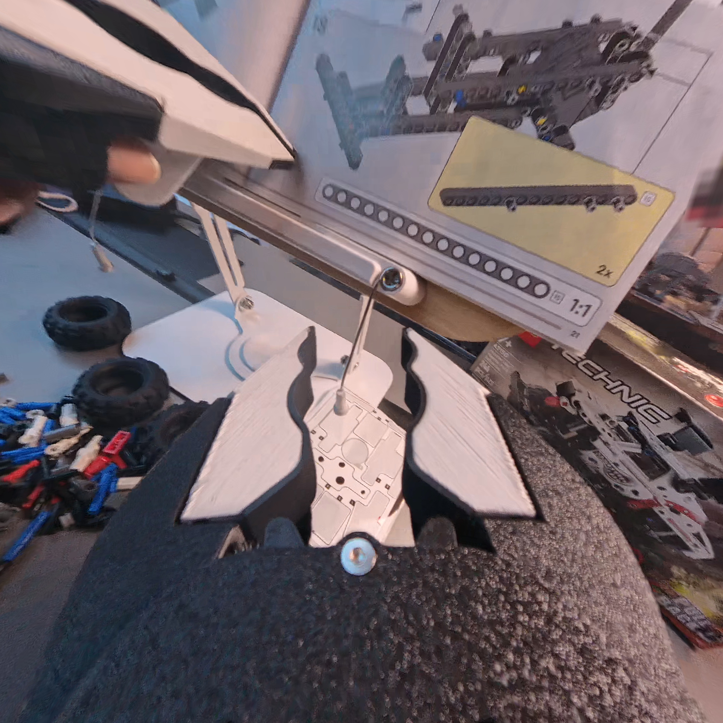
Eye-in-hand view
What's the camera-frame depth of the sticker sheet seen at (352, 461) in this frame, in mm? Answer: 247 mm
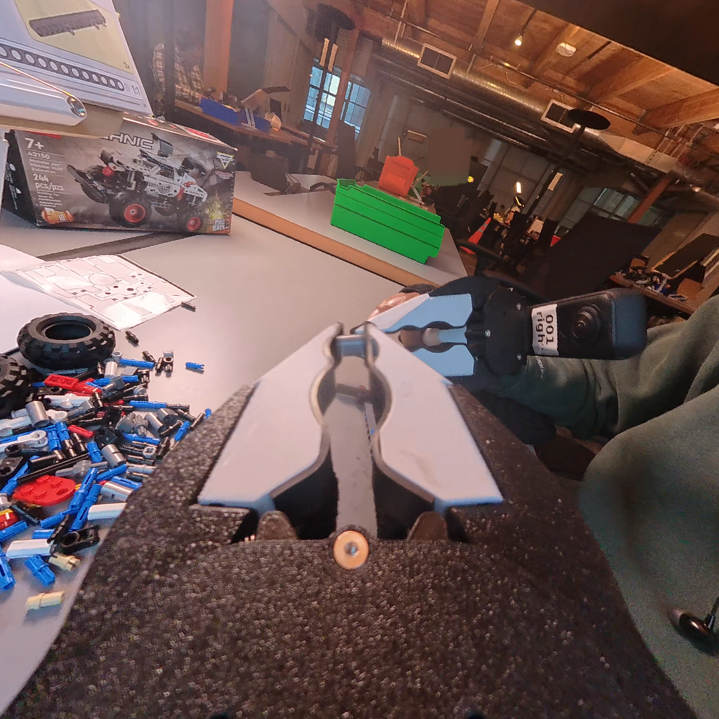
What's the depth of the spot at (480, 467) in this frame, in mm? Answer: 71 mm
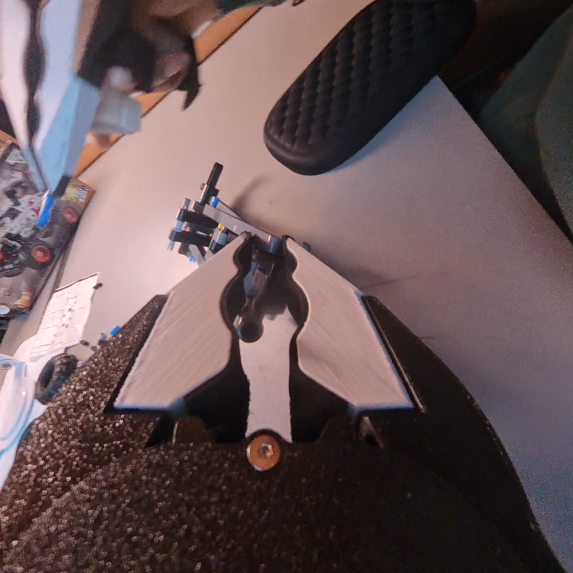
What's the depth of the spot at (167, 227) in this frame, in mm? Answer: 348 mm
